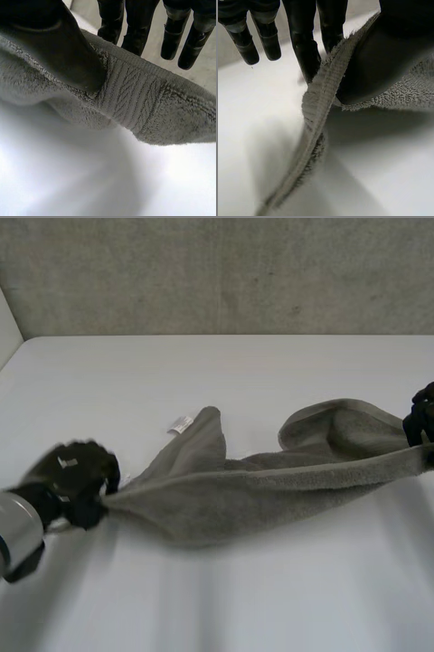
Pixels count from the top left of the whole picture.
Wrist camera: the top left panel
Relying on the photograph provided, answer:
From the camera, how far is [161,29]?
71.1cm

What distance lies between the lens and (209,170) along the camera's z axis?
0.458 meters

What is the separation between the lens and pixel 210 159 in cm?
48.9

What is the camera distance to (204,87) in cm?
65.2

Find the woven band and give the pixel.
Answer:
(139, 99)

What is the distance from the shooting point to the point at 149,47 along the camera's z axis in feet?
2.503

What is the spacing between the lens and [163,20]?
0.696m

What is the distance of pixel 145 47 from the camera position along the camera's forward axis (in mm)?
772
